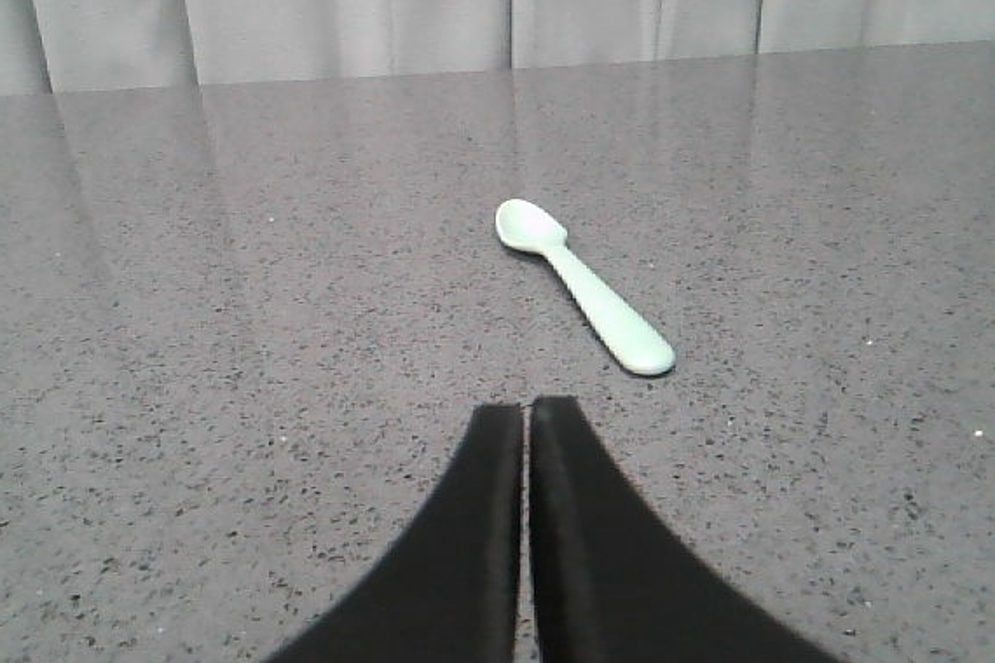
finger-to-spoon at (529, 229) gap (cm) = 30.8
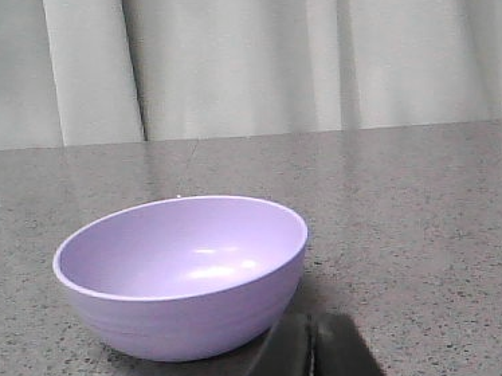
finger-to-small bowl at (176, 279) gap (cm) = 29.5
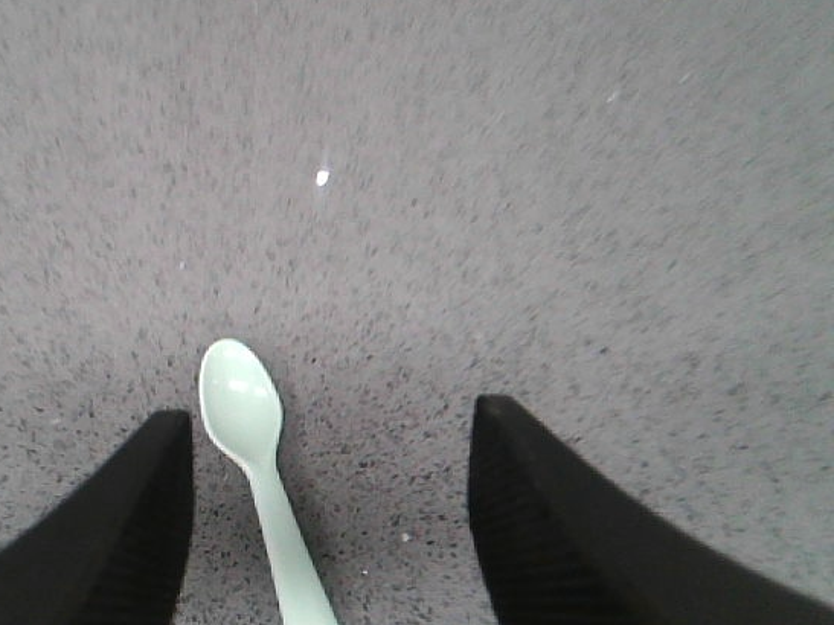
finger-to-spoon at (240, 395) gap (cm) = 20.6
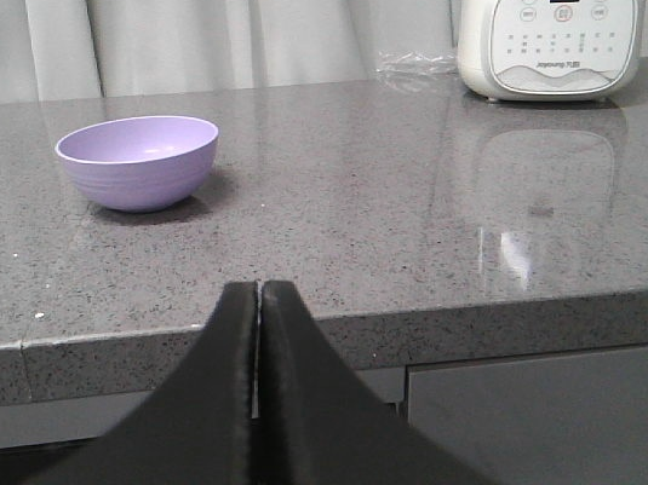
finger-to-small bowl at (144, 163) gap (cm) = 33.6
